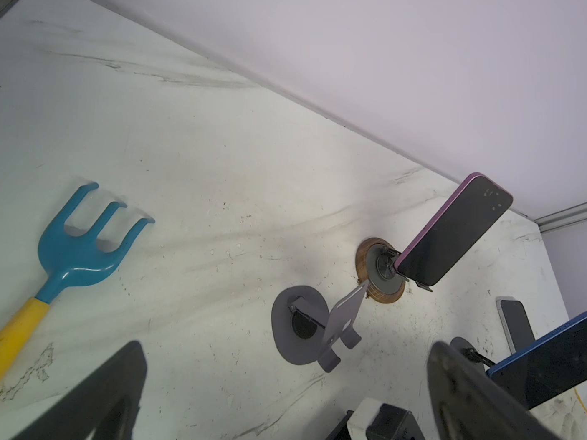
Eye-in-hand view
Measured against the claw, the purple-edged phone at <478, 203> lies right.
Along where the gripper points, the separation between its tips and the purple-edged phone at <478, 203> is 23 centimetres.
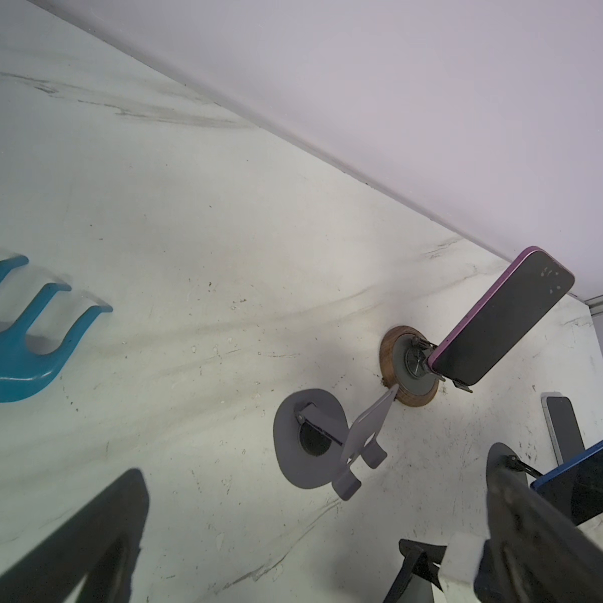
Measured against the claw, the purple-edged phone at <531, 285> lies right.
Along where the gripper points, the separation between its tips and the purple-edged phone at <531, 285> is 22 centimetres.
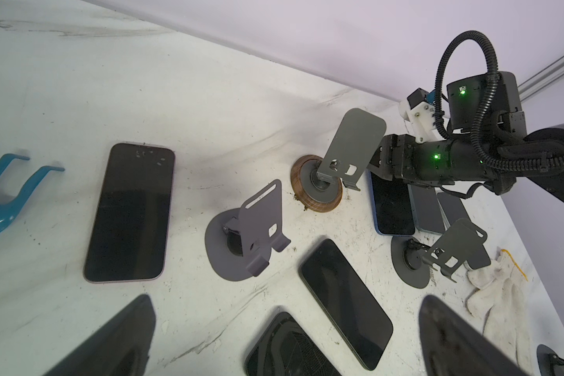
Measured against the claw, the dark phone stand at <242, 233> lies left.
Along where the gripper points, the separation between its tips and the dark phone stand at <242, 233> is 13 centimetres.
